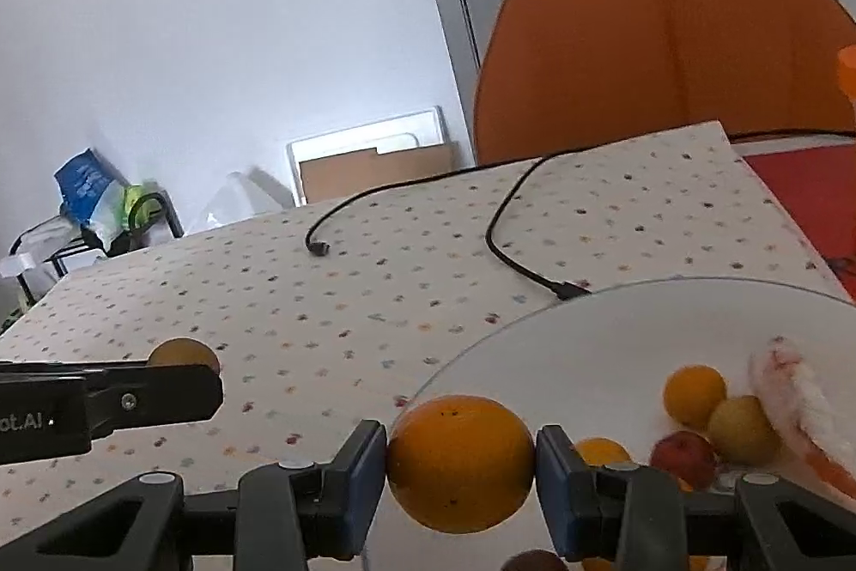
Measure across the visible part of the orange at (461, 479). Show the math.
Physical size ≈ 2.8 cm
Opposite edges: (461, 396), (461, 533)
Size in the image = 533 - 396 = 137 px
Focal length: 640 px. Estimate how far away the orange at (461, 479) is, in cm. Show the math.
Depth = focal length × physical size / size in the image = 640 × 2.8 / 137 = 13.1 cm
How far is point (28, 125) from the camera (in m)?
1.786
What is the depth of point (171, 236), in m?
1.889
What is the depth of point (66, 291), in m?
0.565
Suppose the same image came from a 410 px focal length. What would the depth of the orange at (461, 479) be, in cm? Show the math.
Depth = focal length × physical size / size in the image = 410 × 2.8 / 137 = 8.4 cm
